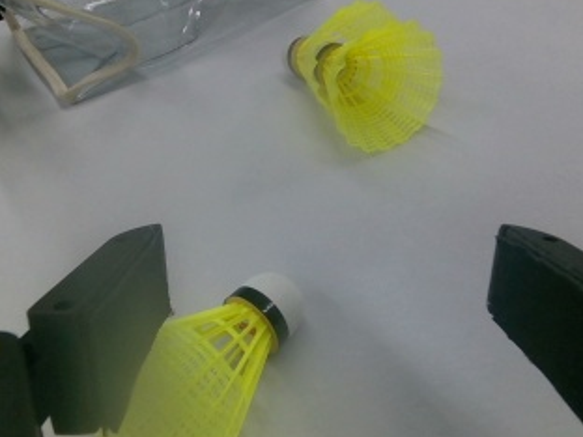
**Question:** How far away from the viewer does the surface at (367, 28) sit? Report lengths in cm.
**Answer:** 22.7

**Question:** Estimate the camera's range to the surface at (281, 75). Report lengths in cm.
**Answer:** 28.9

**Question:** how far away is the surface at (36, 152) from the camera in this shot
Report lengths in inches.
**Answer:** 10.7

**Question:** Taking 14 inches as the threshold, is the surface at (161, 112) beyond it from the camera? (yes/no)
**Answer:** No.

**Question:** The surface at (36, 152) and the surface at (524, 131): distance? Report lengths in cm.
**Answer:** 30.1

